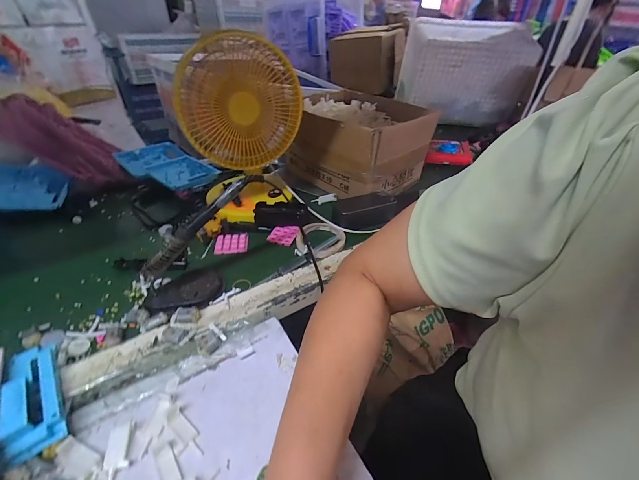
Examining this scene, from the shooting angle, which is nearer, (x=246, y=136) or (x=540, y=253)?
(x=540, y=253)

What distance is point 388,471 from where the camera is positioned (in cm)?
34.6

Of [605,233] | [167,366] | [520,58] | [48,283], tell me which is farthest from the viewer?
[520,58]

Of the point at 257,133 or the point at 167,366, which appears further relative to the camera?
the point at 257,133

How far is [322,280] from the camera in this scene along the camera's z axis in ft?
1.532

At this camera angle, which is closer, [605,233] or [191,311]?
[605,233]

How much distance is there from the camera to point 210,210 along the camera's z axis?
38.6 centimetres

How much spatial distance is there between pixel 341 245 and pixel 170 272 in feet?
0.987

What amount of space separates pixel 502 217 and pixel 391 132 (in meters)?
0.422

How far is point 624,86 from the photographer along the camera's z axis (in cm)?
14.3

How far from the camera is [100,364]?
0.349 meters

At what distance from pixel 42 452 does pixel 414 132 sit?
726 millimetres

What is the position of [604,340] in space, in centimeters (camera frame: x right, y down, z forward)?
(14.8, 5.2, 15.0)

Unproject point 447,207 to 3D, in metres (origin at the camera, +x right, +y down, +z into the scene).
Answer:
(0.098, -0.025, 0.219)

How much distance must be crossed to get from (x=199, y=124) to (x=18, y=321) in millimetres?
388

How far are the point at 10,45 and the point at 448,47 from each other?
68.15 inches

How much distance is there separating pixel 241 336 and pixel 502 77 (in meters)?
1.218

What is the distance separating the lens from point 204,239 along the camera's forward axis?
1.786 ft

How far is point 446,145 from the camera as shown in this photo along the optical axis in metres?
0.836

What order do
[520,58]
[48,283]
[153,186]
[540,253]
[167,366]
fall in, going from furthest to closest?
[520,58], [153,186], [48,283], [167,366], [540,253]

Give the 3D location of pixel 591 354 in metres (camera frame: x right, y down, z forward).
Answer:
(0.145, 0.061, 0.153)

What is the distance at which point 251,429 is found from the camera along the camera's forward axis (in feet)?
1.034

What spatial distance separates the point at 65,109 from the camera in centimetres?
104.7
